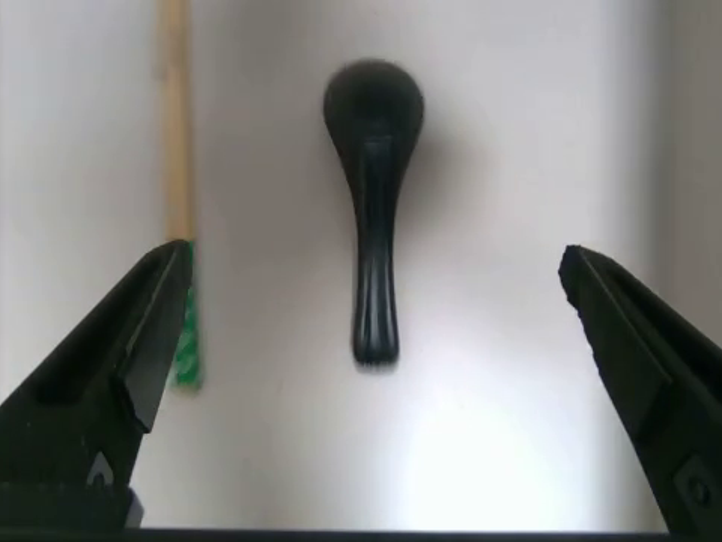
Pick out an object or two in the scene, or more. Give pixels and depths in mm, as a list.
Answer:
- spoon [375,196]: 248 mm
- chopsticks [173,151]: 253 mm

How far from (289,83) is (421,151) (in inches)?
3.08

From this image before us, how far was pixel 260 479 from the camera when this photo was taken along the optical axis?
0.871 ft

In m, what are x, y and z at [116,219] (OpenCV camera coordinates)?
(-0.130, -0.028, 0.257)

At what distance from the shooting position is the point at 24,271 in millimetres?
255

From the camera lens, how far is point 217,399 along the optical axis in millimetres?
264

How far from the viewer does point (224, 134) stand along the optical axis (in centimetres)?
25.8

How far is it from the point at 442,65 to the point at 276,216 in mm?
118

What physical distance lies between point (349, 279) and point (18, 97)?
0.199m

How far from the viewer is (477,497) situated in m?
0.269

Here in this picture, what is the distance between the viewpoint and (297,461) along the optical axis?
0.265 m

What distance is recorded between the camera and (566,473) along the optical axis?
0.272 meters

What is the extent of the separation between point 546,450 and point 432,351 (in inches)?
3.27

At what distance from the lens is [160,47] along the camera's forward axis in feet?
0.825

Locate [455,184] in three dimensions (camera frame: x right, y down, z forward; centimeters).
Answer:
(4.9, -4.6, 26.2)
